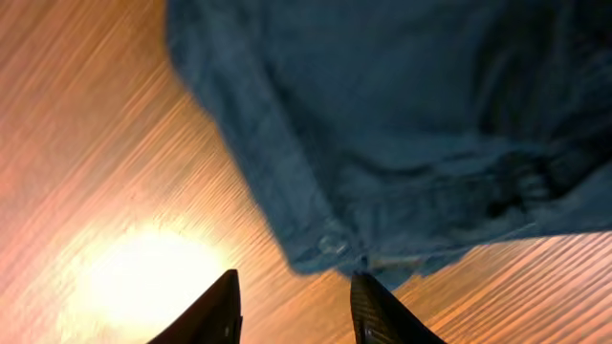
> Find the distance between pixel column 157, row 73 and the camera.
About 23.3 centimeters
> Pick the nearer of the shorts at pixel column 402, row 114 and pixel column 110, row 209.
The shorts at pixel column 402, row 114
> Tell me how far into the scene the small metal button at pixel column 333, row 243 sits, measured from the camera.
About 23.1 centimeters
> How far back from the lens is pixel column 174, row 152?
About 24.1 centimeters
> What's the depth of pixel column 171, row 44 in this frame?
About 22.8 centimeters
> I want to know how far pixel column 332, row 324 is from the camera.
About 24.6 centimeters
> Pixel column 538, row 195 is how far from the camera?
About 20.6 centimeters
